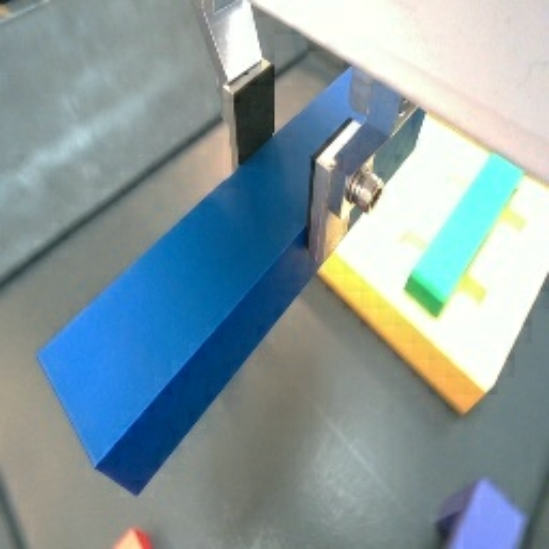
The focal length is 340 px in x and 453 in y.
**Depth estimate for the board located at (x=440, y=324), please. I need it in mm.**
roughly 321mm

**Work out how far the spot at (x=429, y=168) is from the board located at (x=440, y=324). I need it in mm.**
roughly 173mm

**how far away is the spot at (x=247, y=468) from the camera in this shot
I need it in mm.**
roughly 319mm

